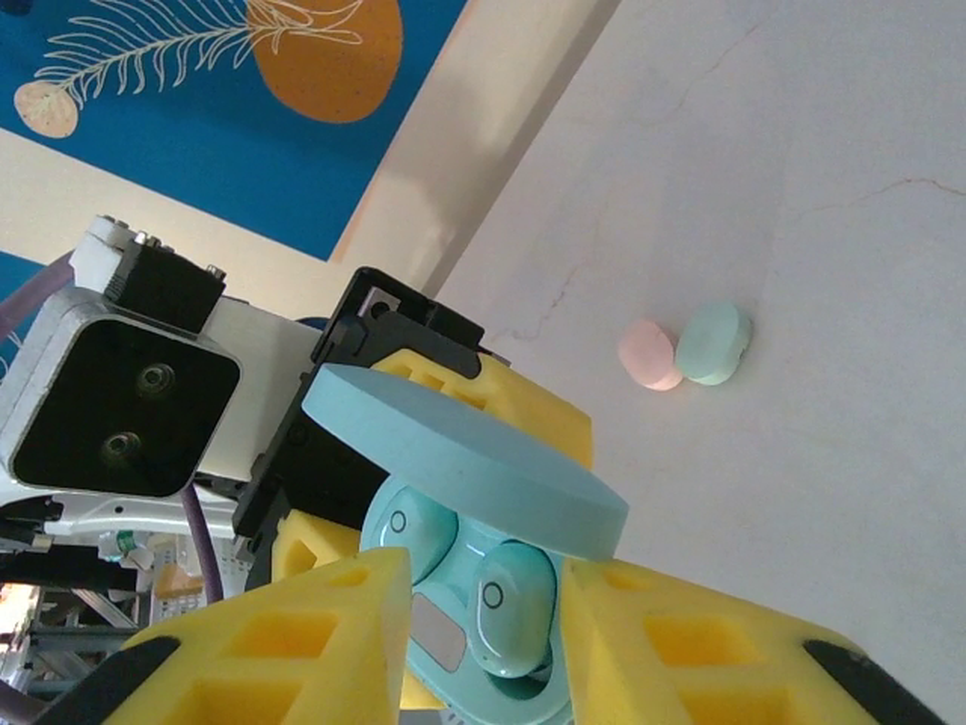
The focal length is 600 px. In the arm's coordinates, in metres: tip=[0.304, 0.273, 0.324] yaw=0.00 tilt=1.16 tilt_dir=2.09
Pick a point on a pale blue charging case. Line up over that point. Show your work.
Pale blue charging case: pixel (488, 506)
Where the gripper would land: (508, 577)
Gap right in the image ≈ 0.013 m (as if seen from straight overhead; perspective puts the point's pixel left of the landing spot)
Gap up in the image ≈ 0.007 m
Image right, in the arm's axes = (cos(yaw), sin(yaw)) = (cos(0.00), sin(0.00)) = (1.000, 0.000)
Image up, in the arm's axes = (-sin(yaw), cos(yaw)) = (0.000, 1.000)
Move = gap right · image right + gap up · image up = 0.013 · (1.000, 0.000) + 0.007 · (0.000, 1.000) = (0.013, 0.007) m
New position = tip + move = (0.304, 0.273) + (0.013, 0.007) = (0.317, 0.280) m
Length of the move = √(0.013² + 0.007²) = 0.015 m
Lined up to begin with (within 0.02 m)? 0.015 < 0.02, so yes
